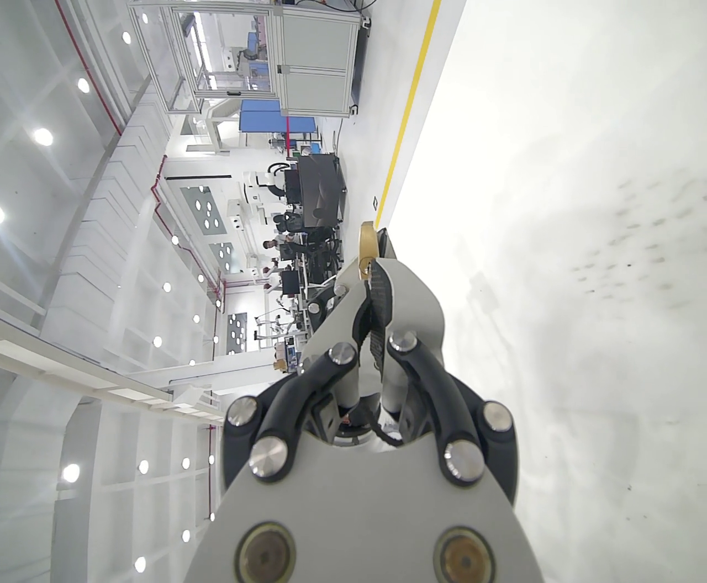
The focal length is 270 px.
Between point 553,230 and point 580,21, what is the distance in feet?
0.517

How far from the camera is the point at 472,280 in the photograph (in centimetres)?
34.1

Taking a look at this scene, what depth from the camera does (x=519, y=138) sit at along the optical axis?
0.801 ft

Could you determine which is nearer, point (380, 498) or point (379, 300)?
point (380, 498)

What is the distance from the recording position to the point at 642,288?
0.165 meters

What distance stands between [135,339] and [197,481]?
3085mm

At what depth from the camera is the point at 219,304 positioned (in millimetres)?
6427

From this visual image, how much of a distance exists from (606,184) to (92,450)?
14.922ft

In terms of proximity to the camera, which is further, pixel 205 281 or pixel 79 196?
pixel 205 281

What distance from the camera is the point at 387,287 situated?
4.34 inches

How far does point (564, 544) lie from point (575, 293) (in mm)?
274

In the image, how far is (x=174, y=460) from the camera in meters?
4.156

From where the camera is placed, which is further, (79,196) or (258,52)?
(79,196)

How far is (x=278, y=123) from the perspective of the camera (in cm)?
424.4

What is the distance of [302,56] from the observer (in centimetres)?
250.7

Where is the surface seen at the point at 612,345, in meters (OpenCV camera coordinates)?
(0.195, 0.051, 0.188)

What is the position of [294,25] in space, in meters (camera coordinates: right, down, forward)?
(-0.562, -2.329, 2.277)

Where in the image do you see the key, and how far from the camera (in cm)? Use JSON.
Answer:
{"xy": [366, 246], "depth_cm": 15.6}
